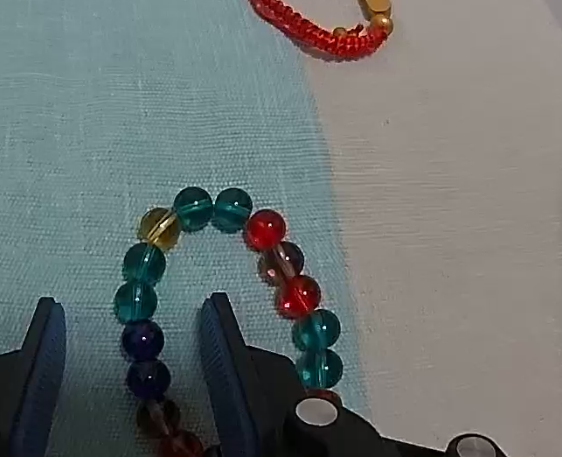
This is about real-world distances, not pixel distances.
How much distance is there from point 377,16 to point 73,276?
0.434 ft

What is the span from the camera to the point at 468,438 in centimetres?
8.1

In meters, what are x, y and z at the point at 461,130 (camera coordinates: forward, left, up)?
(0.174, -0.062, 0.031)

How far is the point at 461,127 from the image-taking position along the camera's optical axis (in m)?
0.17

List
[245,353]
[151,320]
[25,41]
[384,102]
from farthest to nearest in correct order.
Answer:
[384,102]
[25,41]
[151,320]
[245,353]

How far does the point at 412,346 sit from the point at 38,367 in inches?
3.69

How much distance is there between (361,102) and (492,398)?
96mm

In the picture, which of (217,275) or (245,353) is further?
(217,275)

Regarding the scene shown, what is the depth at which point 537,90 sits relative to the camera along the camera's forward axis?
0.651 feet

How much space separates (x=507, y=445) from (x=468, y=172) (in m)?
0.08

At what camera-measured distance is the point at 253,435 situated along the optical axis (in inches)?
3.14

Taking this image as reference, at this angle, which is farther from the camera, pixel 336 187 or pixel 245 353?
pixel 336 187

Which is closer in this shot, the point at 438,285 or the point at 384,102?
the point at 438,285

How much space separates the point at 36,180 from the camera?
0.12m

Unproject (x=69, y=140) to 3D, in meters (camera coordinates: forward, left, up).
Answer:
(0.132, 0.055, 0.023)

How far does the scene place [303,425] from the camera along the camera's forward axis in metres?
0.08

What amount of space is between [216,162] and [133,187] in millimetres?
23

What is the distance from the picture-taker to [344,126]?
159 mm

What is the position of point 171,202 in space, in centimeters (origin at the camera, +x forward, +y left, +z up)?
(13.3, 2.7, 0.6)

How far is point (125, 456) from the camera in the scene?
0.11 meters

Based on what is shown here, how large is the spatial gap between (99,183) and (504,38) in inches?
6.98

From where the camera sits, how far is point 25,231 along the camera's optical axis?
11.9 centimetres

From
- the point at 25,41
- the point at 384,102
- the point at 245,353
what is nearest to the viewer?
the point at 245,353
